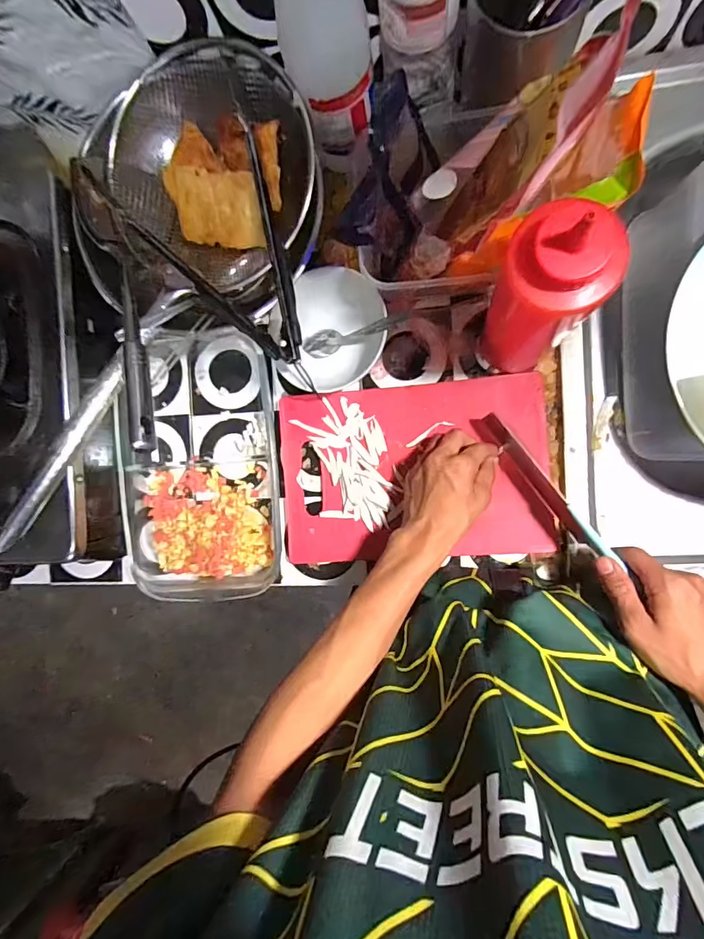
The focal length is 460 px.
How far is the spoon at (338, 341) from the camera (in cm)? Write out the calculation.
Opposite edges: (304, 351), (413, 312)
True span across the view ~ 11.7 cm
Span in pixels = sqrt((413 - 304)**2 + (351 - 312)**2) = 116 px
Depth = focal length * true span / span in pixels = 460 * 11.7 / 116 = 46.4 cm
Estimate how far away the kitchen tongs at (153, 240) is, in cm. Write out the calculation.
Opposite edges: (72, 163), (296, 361)
True span across the view ~ 26.9 cm
Span in pixels = sqrt((296 - 72)**2 + (361 - 163)**2) = 299 px
Depth = focal length * true span / span in pixels = 460 * 26.9 / 299 = 41.4 cm
